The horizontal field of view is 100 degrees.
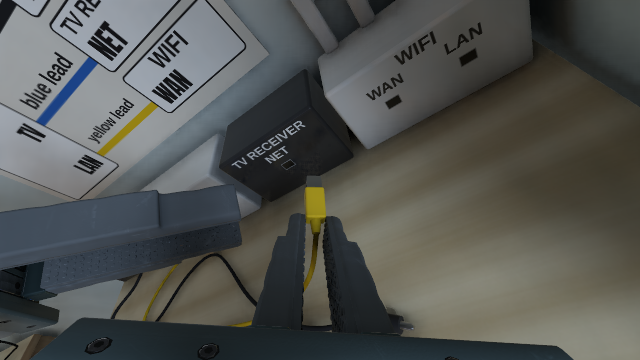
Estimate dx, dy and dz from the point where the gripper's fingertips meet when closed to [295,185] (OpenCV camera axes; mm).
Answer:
(-26, -31, 131)

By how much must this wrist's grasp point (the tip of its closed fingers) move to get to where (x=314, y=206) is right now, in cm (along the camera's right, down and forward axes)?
(0.0, -1.8, -0.5)

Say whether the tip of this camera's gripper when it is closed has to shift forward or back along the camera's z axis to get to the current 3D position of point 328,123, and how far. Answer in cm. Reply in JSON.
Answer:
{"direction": "forward", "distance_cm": 7.4}

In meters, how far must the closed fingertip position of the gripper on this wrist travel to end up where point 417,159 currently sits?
0.127

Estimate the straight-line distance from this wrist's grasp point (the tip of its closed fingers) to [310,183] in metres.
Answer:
0.036

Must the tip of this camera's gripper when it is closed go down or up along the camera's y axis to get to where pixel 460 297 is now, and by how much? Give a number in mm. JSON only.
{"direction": "down", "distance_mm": 41}

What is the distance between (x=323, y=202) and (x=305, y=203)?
1.3 centimetres

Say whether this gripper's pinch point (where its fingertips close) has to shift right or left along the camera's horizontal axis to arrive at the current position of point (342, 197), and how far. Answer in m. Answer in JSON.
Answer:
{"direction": "right", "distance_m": 0.029}

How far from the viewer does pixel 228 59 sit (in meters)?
0.300

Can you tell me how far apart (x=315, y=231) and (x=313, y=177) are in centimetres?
4.6

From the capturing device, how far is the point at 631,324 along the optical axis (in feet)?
0.442

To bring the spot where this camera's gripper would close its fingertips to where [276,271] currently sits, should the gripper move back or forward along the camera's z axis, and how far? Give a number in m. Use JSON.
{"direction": "back", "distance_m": 0.087}

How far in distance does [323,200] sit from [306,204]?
1.3 cm

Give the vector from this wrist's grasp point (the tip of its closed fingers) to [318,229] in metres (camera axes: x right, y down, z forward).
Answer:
(0.003, -0.002, -0.011)

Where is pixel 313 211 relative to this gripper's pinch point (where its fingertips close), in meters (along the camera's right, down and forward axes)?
(0.000, -0.015, -0.007)

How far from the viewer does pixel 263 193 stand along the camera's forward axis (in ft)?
1.119

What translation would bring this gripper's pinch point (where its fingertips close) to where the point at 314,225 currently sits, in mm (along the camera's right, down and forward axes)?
(0, -5, -10)

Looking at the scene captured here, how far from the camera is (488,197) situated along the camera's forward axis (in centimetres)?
20.5

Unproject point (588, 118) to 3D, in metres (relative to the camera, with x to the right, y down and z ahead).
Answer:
(0.192, -0.044, 0.193)

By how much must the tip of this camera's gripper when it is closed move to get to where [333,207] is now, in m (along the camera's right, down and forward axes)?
(0.019, -0.008, 0.086)
